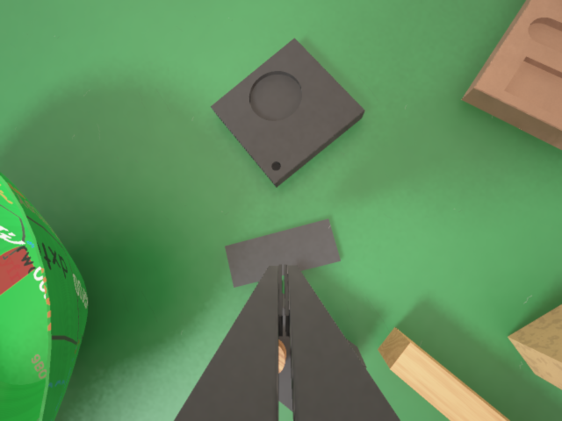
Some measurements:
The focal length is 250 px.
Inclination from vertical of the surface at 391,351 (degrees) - 0°
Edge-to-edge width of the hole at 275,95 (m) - 0.038m
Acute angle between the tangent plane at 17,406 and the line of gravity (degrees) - 41°
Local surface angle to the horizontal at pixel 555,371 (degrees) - 90°
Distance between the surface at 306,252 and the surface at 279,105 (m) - 0.105m
